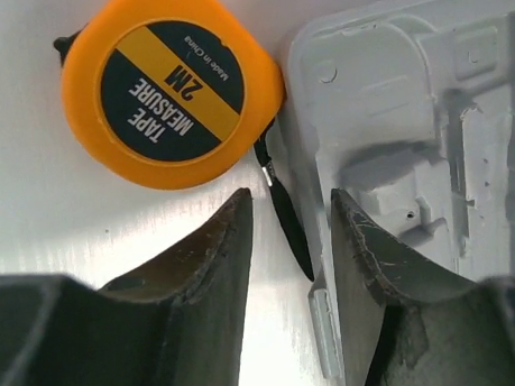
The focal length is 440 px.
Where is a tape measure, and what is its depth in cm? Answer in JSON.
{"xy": [173, 90], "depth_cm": 12.5}
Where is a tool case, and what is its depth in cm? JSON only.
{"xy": [426, 107], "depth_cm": 18.9}
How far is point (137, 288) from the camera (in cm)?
7.0
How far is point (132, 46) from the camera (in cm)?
11.7
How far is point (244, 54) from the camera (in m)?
0.131
